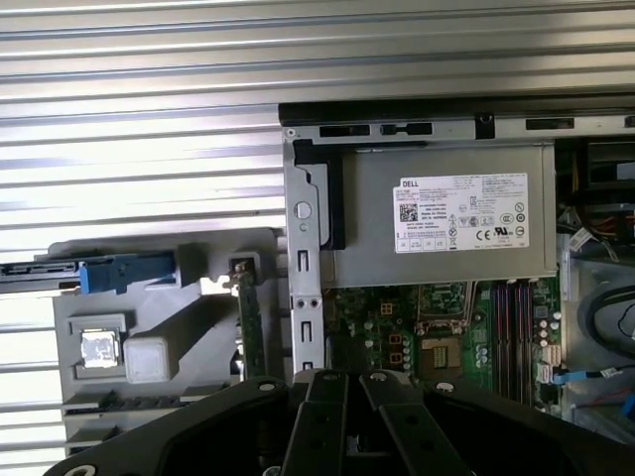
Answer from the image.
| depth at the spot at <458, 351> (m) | 0.371 |
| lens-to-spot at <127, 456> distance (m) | 0.080 |
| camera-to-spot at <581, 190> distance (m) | 0.326 |
